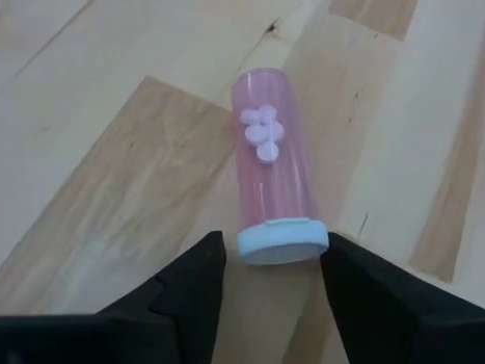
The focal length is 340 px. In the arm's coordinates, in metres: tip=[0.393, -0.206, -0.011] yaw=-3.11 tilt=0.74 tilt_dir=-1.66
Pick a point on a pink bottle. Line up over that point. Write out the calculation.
Pink bottle: pixel (270, 164)
Where the gripper would land: (271, 249)
Error right in the picture: about -0.001 m
Error up in the picture: about 0.024 m
Picture right, in the arm's axes = (cos(yaw), sin(yaw)) = (cos(-3.11), sin(-3.11)) = (-1.000, -0.032)
Picture up, in the arm's axes = (-sin(yaw), cos(yaw)) = (0.032, -1.000)
Move = error right * picture right + error up * picture up = -0.001 * (-1.000, -0.032) + 0.024 * (0.032, -1.000) = (0.002, -0.024) m
New position = tip + move = (0.393, -0.206) + (0.002, -0.024) = (0.395, -0.230) m
Distance to move = sqrt(0.002^2 + (-0.024)^2) = 0.024 m
Lined up to begin with (within 0.02 m)? 0.024 >= 0.02, so no
